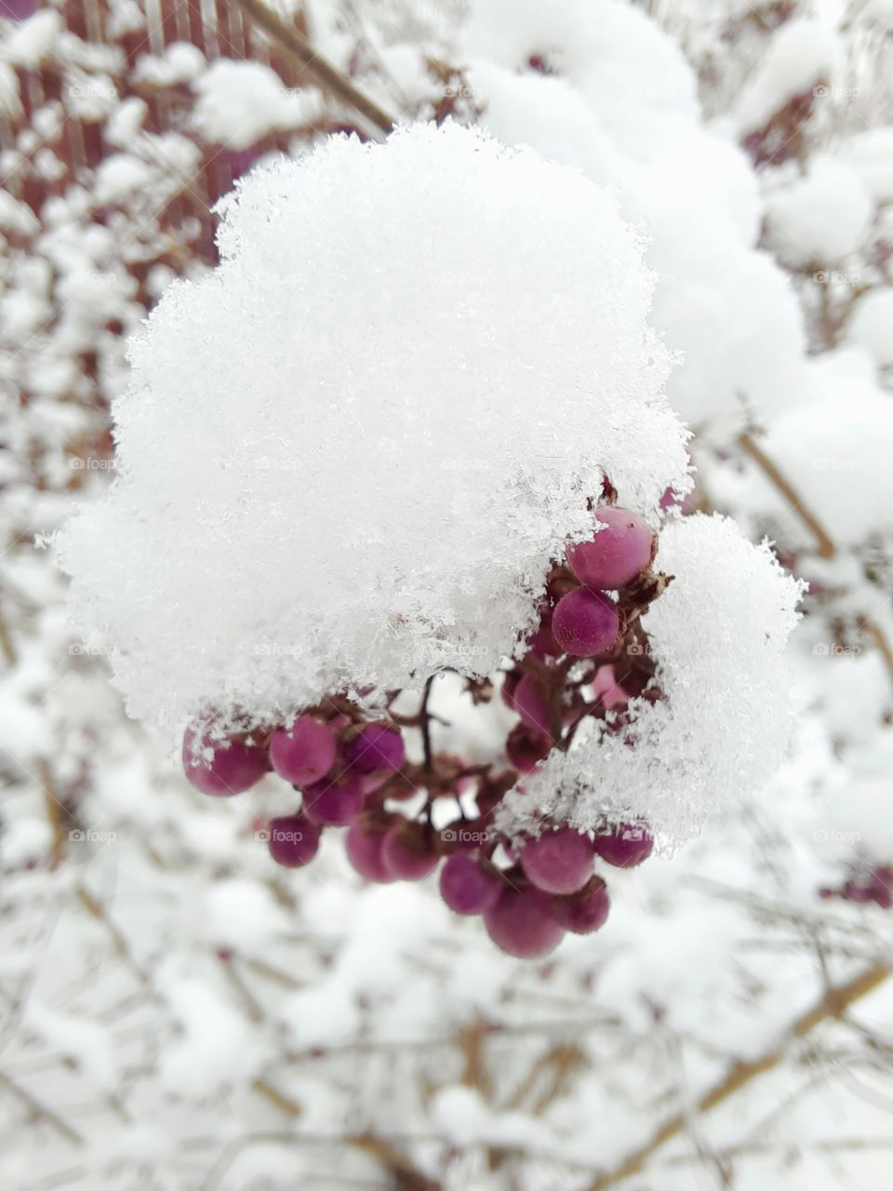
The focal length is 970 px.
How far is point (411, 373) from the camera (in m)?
0.04
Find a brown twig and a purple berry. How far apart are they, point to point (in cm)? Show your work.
Brown twig: pixel (789, 494), depth ≈ 8.3 cm
Purple berry: pixel (613, 551), depth ≈ 4.2 cm
Offset in the image plane ≈ 2.3 cm
Depth offset = 8.3 - 4.2 = 4.1 cm
Distance = √(offset in the image plane² + depth offset²) = √(2.3² + 4.1²) = 4.7 cm
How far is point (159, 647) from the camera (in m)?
0.05
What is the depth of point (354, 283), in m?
0.04
